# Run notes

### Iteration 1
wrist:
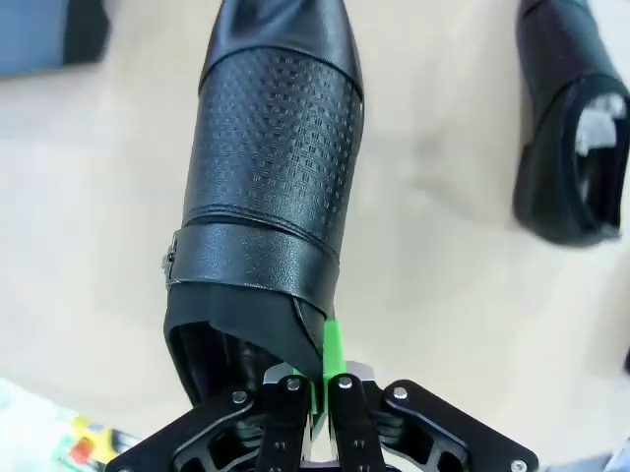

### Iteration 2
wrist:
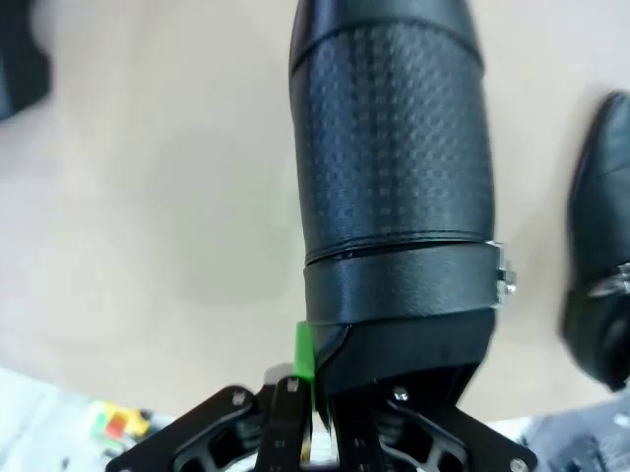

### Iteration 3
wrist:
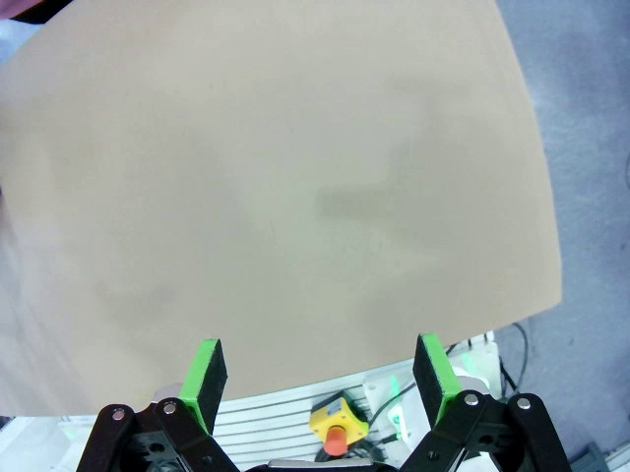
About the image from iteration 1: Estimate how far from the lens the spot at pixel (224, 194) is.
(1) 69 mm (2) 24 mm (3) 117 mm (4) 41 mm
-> 3
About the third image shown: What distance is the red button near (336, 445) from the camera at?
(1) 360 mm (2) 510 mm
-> 2
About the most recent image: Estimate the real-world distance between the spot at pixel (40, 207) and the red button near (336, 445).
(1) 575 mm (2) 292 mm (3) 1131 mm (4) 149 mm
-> 1
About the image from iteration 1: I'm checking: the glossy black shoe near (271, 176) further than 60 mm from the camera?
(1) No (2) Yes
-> 2
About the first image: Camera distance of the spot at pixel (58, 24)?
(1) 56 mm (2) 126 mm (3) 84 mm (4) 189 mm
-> 4
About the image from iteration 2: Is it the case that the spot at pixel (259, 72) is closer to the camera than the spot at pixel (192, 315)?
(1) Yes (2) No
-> 1
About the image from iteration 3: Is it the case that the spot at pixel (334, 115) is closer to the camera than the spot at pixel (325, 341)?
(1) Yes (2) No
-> 1
